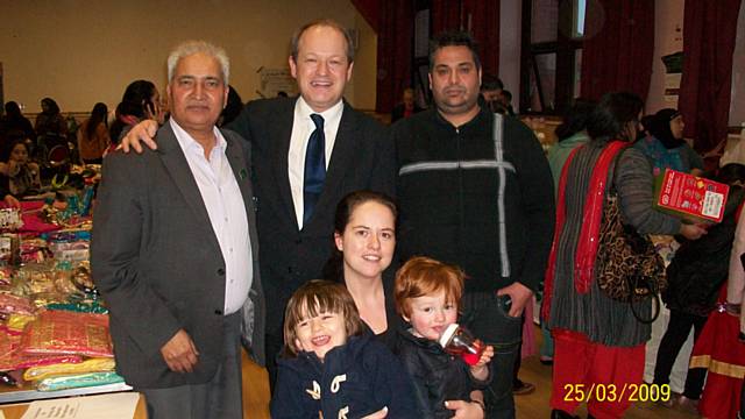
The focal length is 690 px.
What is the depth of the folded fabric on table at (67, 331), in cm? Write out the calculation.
Edge pixels: (22, 332), (111, 337)
True span ≈ 28.0 cm
Span in the image = √((111 - 22)² + (337 - 332)²) = 89 px
Depth = focal length × true span / span in the image = 690 × 28.0 / 89 = 217.1 cm
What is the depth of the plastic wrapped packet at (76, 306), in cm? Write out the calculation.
Edge pixels: (46, 305), (106, 308)
True span ≈ 22.1 cm
Span in the image = √((106 - 46)² + (308 - 305)²) = 60 px
Depth = focal length × true span / span in the image = 690 × 22.1 / 60 = 254.2 cm
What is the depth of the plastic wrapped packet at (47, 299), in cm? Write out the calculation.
Edge pixels: (33, 302), (70, 293)
True span ≈ 14.7 cm
Span in the image = √((70 - 33)² + (302 - 293)²) = 38 px
Depth = focal length × true span / span in the image = 690 × 14.7 / 38 = 266.9 cm
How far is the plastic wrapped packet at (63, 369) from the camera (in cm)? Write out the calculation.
Edge pixels: (22, 375), (115, 363)
True span ≈ 27.2 cm
Span in the image = √((115 - 22)² + (375 - 363)²) = 94 px
Depth = focal length × true span / span in the image = 690 × 27.2 / 94 = 199.7 cm
